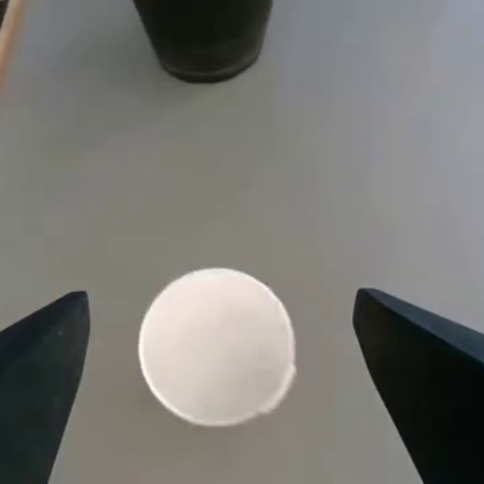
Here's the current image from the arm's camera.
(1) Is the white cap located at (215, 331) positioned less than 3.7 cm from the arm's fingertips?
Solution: Yes
